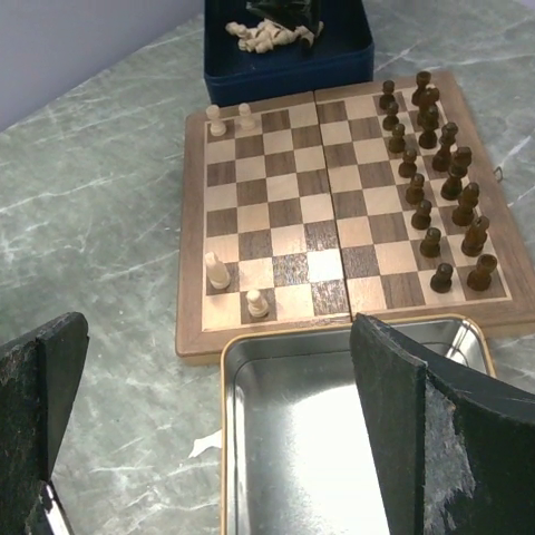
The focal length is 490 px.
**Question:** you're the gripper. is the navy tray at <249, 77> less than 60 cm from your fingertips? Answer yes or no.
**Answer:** Yes

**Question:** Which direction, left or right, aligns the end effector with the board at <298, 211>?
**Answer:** Right

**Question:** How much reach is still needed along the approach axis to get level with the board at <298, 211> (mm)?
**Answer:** About 243 mm

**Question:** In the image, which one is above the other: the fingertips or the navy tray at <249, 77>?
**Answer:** The navy tray at <249, 77>

